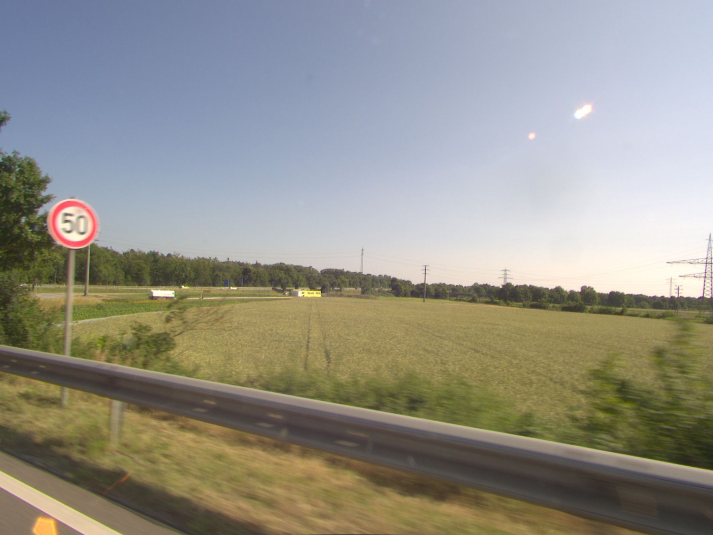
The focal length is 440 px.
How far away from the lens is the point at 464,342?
1448 inches

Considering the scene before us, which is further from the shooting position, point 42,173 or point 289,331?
point 289,331

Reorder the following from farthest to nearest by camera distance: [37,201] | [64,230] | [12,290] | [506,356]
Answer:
[506,356] > [37,201] > [12,290] > [64,230]

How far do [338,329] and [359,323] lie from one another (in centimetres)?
709

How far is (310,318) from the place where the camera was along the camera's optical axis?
56734mm

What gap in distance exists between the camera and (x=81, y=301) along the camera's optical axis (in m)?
63.6

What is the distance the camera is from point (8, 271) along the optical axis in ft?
48.7

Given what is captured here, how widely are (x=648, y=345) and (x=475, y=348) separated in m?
20.3

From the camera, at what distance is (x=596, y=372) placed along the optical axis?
79.9ft

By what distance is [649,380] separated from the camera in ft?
72.1

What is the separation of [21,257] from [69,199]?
12.4m

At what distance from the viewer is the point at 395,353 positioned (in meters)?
28.6

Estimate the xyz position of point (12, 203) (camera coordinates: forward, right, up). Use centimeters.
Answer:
(1414, -1124, 201)

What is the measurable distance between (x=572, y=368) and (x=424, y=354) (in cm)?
868

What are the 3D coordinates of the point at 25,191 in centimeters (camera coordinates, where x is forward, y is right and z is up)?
(1428, -1091, 239)

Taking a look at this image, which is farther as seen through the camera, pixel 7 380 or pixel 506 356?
pixel 506 356

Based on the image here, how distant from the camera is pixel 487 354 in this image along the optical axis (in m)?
30.5

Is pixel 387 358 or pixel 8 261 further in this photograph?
pixel 387 358

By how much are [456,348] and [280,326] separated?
18.2 metres

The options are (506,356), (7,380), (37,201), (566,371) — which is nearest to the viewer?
(7,380)

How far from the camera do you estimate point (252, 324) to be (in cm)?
4269

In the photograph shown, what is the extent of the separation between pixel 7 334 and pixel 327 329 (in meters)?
33.4

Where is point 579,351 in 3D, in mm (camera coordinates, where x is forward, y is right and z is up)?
(33498, 16945, -6148)
